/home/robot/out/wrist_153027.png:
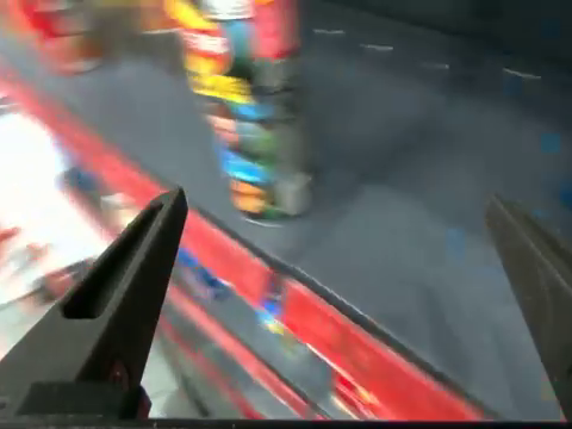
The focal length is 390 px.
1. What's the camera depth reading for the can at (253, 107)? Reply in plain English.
About 0.251 meters.
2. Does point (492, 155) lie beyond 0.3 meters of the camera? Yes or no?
yes
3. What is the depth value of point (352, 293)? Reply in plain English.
Roughly 0.288 meters.
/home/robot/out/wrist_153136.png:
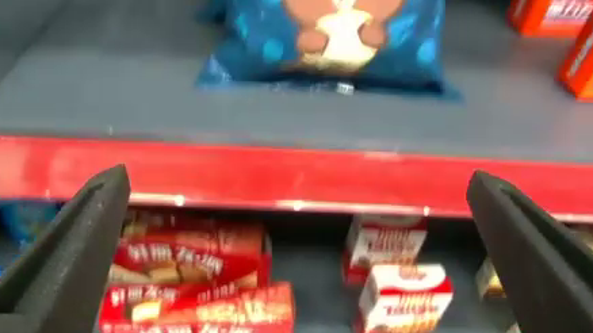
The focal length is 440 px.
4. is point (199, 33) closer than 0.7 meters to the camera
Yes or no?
yes
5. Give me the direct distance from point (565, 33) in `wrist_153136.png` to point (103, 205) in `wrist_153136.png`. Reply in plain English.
Approximately 0.559 meters.
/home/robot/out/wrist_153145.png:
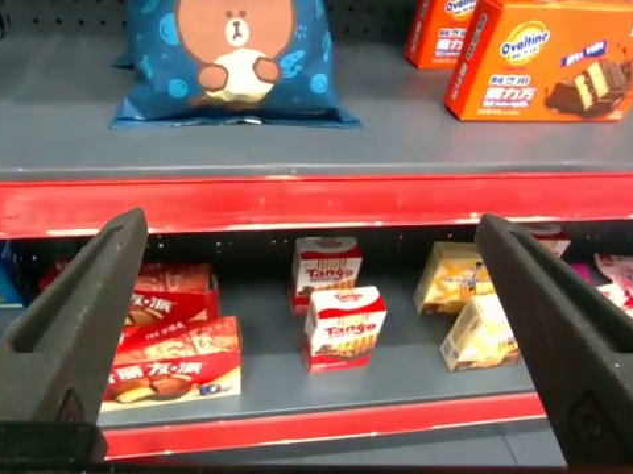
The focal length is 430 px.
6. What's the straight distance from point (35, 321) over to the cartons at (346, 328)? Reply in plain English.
Around 0.577 meters.
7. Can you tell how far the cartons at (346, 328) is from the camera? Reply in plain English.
That's 0.635 meters.
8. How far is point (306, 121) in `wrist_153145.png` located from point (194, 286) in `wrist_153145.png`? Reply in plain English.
~0.316 meters
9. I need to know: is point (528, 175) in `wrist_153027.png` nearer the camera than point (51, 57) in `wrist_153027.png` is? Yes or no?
yes
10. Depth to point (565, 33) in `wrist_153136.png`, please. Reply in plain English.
The depth is 0.517 meters.
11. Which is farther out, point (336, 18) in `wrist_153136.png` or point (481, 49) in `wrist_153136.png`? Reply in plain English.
Looks like point (481, 49) in `wrist_153136.png`.
